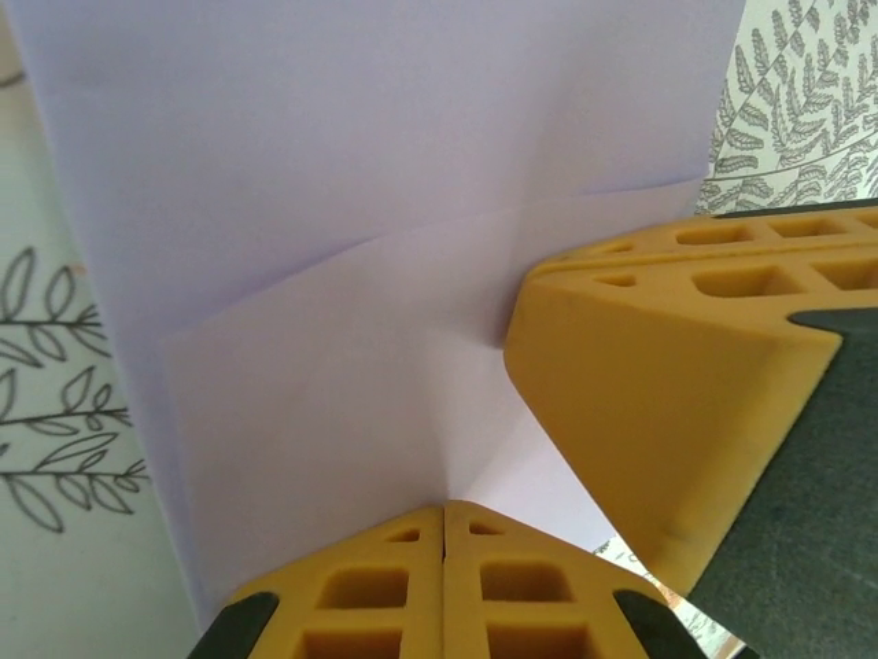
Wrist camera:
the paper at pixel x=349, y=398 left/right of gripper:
left
